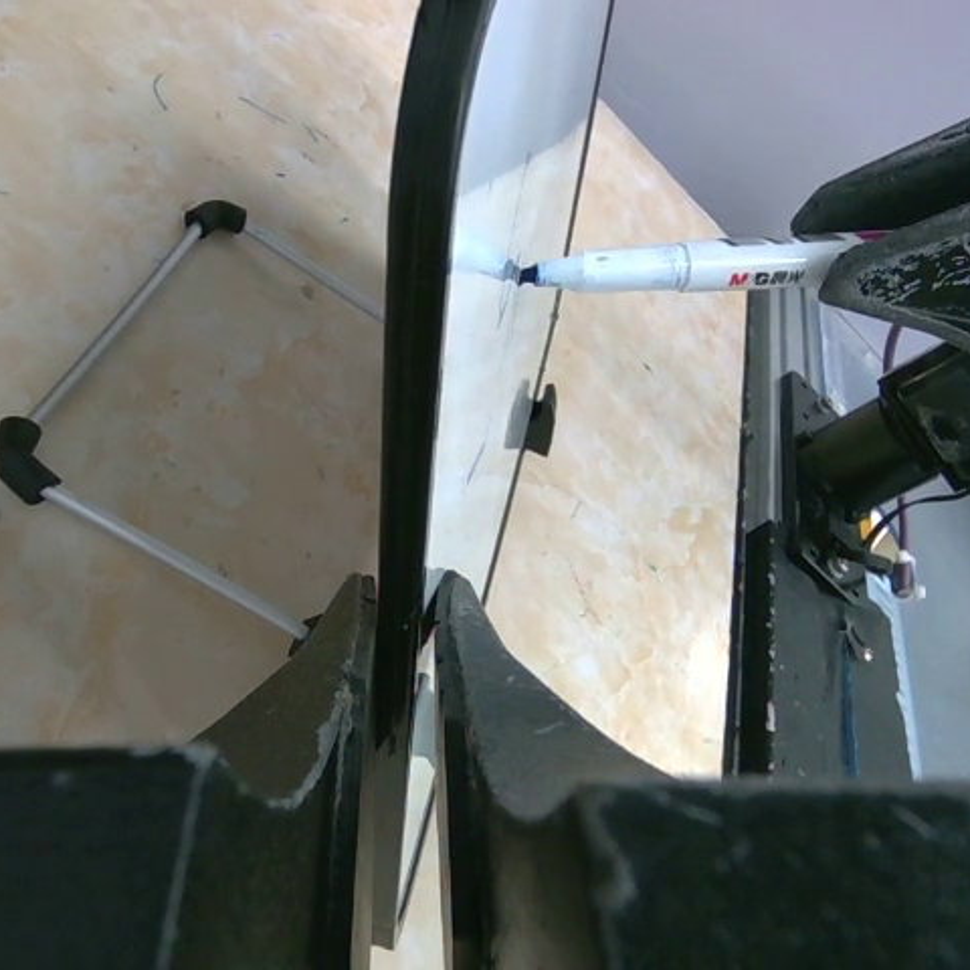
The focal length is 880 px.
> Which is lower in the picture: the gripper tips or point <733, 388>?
the gripper tips
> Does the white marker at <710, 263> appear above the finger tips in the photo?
yes
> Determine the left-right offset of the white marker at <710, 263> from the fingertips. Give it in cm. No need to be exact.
6 cm right
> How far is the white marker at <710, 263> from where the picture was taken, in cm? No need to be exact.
16 cm
